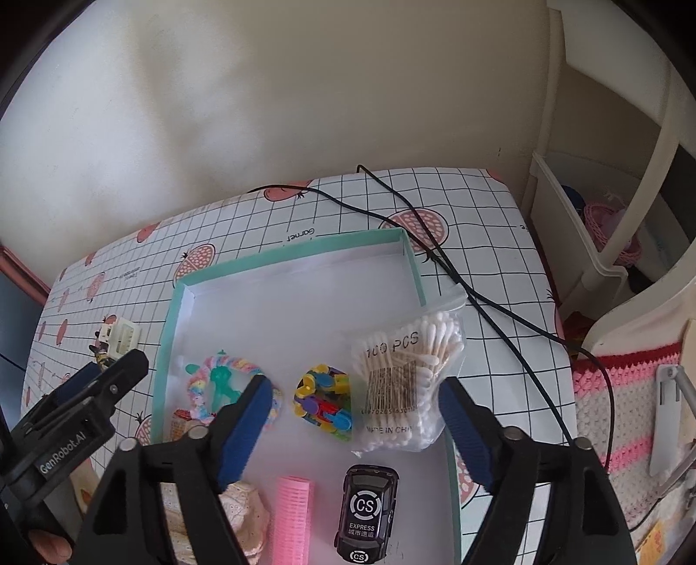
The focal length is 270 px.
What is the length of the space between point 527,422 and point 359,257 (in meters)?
0.19

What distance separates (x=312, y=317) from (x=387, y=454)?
11.9 cm

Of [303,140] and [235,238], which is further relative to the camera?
[303,140]

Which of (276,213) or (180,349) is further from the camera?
(276,213)

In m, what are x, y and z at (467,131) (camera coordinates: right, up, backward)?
(0.158, 0.240, -0.285)

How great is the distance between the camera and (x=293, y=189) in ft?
1.02

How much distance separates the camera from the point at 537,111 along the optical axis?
8.87 inches

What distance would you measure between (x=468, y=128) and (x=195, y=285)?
1.280ft

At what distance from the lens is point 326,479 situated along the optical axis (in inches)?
6.00

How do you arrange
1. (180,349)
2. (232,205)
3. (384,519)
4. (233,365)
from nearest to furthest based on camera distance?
1. (384,519)
2. (233,365)
3. (180,349)
4. (232,205)

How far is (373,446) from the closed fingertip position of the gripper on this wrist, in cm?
4.4

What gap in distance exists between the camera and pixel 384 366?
14.7 centimetres

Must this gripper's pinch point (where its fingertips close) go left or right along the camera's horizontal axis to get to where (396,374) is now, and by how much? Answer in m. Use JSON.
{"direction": "right", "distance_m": 0.022}

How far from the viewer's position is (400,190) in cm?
27.1

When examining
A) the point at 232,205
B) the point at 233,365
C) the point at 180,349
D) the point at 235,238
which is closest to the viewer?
the point at 233,365

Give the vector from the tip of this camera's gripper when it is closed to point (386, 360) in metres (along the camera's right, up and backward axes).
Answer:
(0.018, 0.006, -0.019)

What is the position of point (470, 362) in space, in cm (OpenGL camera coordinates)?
(8.4, -4.0, -17.6)

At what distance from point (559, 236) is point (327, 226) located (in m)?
0.28

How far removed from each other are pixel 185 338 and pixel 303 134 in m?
0.30

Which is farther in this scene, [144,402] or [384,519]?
[144,402]

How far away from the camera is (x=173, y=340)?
21.1 centimetres

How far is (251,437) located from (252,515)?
11.3 cm

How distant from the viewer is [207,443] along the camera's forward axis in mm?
64

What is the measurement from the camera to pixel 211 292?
248mm

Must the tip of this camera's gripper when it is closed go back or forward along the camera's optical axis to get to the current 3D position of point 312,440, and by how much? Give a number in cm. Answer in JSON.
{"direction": "forward", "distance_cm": 3.8}

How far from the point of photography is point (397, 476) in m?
0.14

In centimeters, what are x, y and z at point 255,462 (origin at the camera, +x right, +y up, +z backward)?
(-7.2, -11.5, -16.4)
